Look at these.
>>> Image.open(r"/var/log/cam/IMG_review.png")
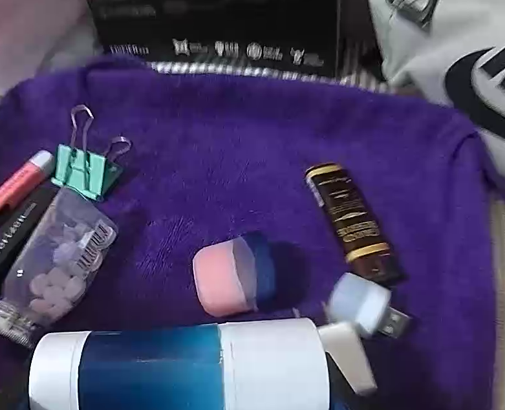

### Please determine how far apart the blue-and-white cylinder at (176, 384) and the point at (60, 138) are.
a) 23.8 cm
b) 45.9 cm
a) 23.8 cm

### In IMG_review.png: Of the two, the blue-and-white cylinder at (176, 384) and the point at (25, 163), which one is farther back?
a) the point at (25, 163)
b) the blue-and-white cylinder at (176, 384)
a) the point at (25, 163)

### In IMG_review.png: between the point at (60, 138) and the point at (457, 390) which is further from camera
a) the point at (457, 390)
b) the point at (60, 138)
b) the point at (60, 138)

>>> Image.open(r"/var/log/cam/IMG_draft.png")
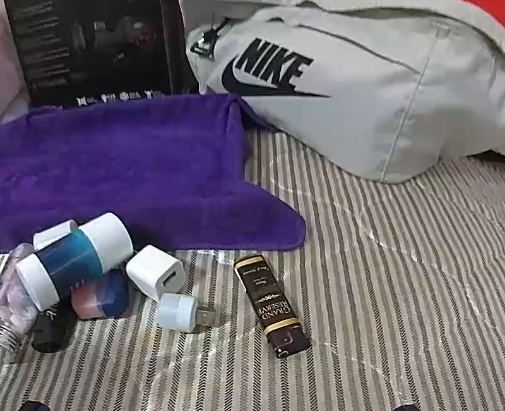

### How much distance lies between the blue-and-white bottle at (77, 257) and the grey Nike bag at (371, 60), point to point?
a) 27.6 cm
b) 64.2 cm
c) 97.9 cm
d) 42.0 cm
a) 27.6 cm

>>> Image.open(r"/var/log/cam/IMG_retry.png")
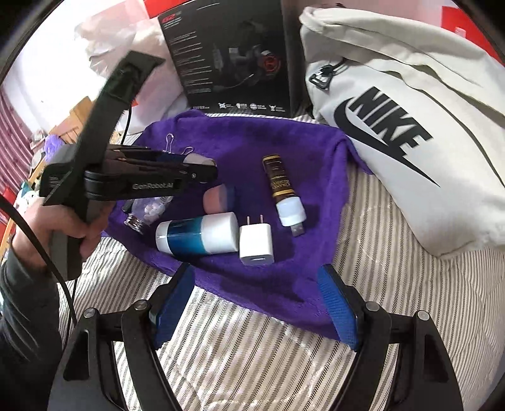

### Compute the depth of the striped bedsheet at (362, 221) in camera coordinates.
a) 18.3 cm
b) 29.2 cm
a) 18.3 cm

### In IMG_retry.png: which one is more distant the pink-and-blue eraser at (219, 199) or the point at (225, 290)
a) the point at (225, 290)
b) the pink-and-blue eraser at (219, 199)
b) the pink-and-blue eraser at (219, 199)

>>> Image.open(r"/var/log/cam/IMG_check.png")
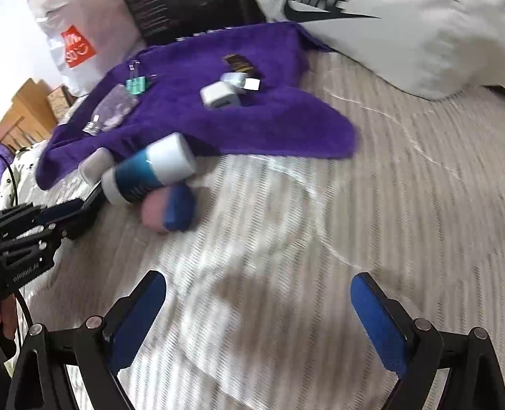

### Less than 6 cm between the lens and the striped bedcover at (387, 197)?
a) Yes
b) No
b) No

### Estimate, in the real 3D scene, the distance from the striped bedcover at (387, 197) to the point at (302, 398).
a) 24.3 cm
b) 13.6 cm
b) 13.6 cm

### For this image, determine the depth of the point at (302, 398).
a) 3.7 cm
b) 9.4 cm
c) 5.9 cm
b) 9.4 cm

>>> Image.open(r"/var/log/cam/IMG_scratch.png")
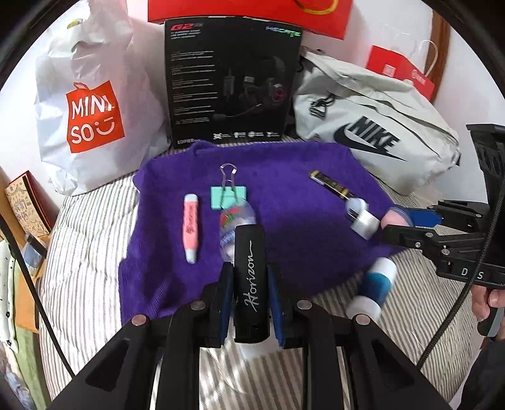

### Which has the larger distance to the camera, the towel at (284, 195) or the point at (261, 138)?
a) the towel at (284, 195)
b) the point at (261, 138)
b) the point at (261, 138)

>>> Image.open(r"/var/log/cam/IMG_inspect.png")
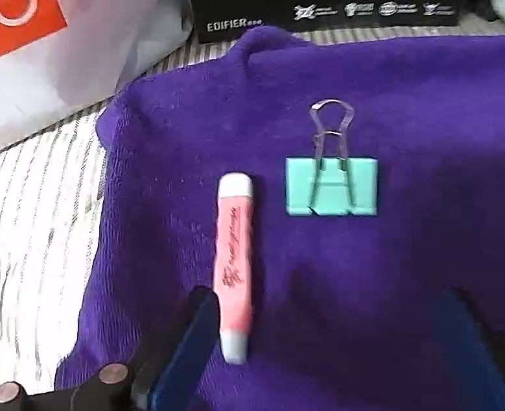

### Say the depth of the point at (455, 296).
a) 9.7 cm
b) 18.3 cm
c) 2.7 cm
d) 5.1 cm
a) 9.7 cm

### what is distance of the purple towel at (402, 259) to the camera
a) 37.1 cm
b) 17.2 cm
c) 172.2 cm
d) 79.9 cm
b) 17.2 cm

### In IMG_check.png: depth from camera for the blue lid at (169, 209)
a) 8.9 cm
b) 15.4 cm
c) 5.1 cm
b) 15.4 cm

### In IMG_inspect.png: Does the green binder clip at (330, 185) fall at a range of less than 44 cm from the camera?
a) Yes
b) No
a) Yes

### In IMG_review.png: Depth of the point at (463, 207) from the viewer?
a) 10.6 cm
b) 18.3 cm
b) 18.3 cm

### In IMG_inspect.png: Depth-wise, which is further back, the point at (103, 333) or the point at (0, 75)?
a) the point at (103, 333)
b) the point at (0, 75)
b) the point at (0, 75)

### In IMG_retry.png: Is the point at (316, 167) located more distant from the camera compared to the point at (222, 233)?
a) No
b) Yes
b) Yes

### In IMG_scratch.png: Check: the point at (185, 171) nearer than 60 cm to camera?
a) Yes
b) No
a) Yes

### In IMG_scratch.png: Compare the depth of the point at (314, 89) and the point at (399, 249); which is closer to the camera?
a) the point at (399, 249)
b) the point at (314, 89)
a) the point at (399, 249)

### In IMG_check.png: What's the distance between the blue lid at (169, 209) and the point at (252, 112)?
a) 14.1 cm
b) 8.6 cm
b) 8.6 cm

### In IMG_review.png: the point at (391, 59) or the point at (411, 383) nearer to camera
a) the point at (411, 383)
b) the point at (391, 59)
a) the point at (411, 383)

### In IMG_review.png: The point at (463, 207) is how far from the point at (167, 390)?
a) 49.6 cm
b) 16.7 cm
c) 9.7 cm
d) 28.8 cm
b) 16.7 cm

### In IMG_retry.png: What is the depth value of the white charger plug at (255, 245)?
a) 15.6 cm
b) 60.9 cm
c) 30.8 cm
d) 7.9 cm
a) 15.6 cm

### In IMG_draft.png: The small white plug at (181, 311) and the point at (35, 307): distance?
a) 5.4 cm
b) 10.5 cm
b) 10.5 cm

